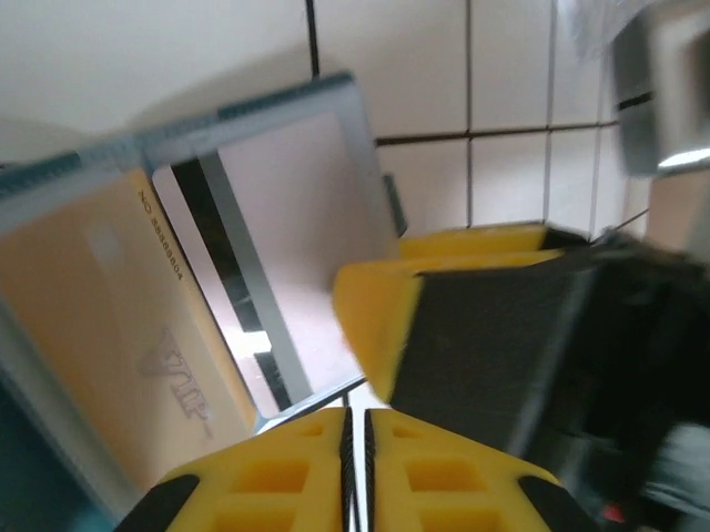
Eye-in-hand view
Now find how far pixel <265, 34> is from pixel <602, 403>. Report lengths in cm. Roughly 14.0 cm.
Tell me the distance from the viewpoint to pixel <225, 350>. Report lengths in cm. 14.0 cm, roughly.
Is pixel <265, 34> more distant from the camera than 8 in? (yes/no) No
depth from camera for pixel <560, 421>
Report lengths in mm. It's roughly 101 mm from the lens.
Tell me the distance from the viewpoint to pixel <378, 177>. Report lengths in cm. Maybe 17.7 cm.
